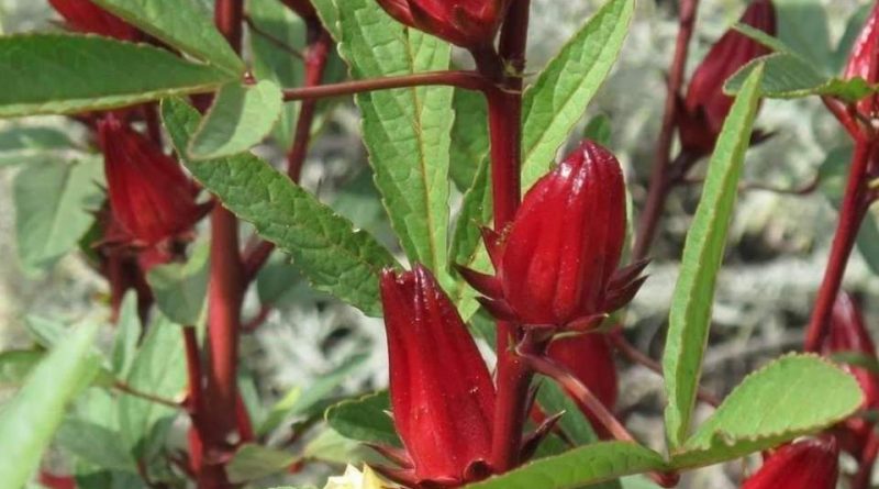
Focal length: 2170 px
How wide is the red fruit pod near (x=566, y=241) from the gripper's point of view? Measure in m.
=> 0.028m
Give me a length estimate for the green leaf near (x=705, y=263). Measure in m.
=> 0.093m
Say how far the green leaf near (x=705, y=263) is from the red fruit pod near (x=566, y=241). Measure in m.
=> 0.038m
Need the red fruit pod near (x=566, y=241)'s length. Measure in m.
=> 0.046m
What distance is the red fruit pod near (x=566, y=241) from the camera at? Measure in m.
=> 0.534m
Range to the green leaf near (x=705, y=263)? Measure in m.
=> 0.515m
